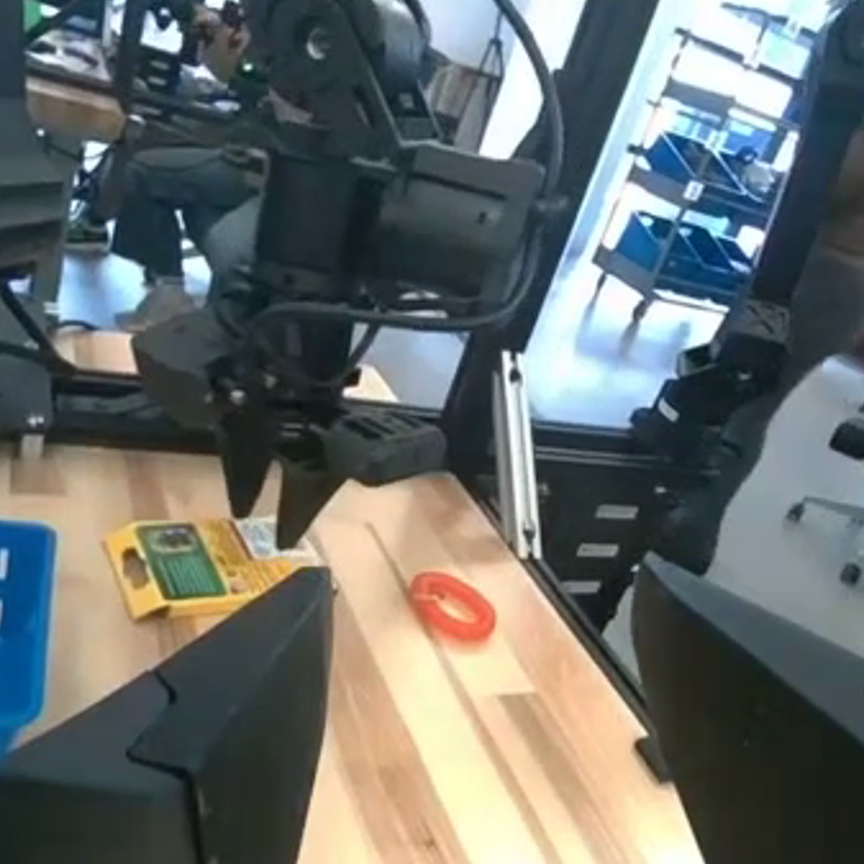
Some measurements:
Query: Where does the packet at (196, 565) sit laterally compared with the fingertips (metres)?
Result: left by 0.131 metres
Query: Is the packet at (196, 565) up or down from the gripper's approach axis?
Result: down
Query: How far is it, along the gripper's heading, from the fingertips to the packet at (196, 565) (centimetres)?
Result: roughly 30.5 centimetres
